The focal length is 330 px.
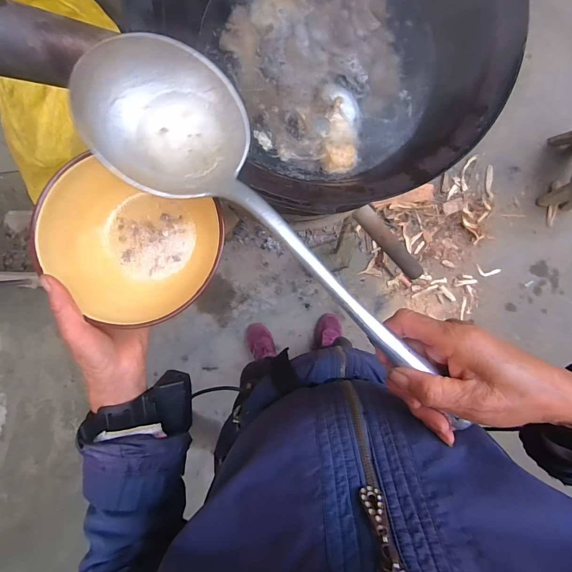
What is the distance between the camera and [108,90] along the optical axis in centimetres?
24.8

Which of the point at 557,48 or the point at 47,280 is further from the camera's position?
the point at 557,48

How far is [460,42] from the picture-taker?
40.7cm

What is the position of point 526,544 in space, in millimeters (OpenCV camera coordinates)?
(126, 136, 172)

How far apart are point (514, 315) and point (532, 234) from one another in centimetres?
31.8

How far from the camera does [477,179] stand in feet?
4.253

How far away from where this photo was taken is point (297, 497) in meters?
0.208

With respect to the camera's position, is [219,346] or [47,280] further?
[219,346]

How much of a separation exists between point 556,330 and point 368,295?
729mm

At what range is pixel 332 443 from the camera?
23.7 cm

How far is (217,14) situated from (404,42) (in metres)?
0.255

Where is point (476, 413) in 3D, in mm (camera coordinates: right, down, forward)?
(116, 77, 199)

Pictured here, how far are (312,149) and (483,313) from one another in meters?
1.169

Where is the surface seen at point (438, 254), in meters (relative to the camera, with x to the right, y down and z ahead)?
(0.614, -0.128, 1.318)

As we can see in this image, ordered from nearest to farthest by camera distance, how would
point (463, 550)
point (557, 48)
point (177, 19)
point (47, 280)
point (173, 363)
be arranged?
point (463, 550) → point (47, 280) → point (177, 19) → point (173, 363) → point (557, 48)

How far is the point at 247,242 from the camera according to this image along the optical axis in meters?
1.183

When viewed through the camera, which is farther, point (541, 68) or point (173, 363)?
point (541, 68)

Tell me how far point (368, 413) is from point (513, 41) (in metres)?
0.431

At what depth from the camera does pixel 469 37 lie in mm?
393

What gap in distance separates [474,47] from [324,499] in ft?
1.632

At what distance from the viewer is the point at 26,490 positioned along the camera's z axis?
123.8 centimetres

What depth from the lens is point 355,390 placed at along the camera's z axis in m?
0.293

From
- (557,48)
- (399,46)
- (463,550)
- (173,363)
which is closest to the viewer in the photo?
(463,550)
